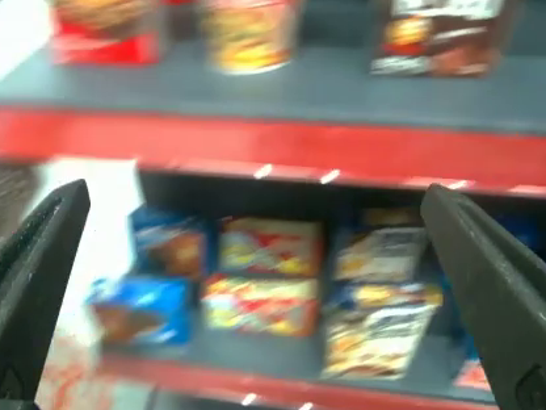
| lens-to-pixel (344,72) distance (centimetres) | 38.9 |
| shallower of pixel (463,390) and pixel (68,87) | pixel (68,87) |
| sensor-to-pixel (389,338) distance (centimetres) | 55.2 |
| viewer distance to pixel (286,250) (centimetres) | 67.8 |
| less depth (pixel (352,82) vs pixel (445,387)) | pixel (352,82) |
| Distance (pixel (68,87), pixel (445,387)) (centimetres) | 58.9 |
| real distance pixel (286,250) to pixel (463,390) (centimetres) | 30.5 |
